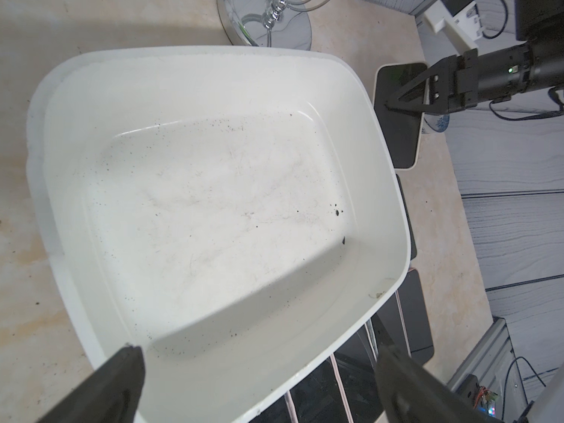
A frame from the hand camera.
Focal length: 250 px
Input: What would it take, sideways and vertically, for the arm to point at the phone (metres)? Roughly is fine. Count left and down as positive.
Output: -0.22, -0.02
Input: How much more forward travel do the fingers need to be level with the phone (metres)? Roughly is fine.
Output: 0.32
